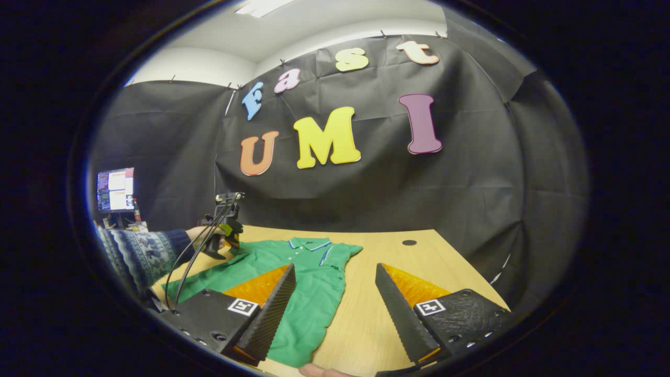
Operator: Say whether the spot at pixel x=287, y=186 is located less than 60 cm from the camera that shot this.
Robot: no
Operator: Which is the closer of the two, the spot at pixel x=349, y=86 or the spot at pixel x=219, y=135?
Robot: the spot at pixel x=349, y=86
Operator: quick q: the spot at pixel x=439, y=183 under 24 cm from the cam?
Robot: no
